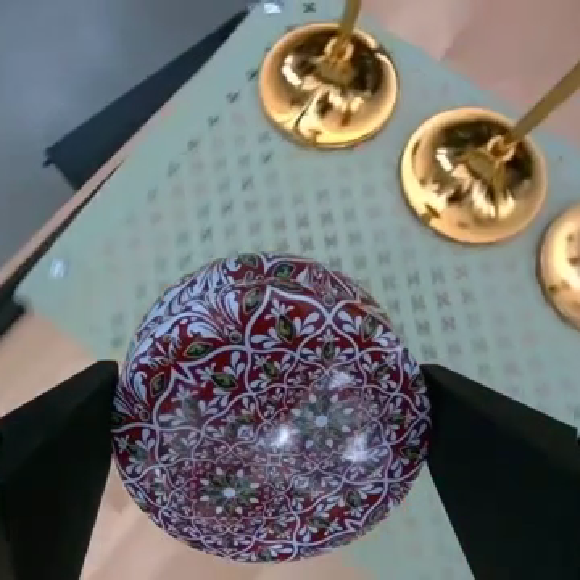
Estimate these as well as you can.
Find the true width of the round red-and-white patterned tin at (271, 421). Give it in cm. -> ~6.0cm.
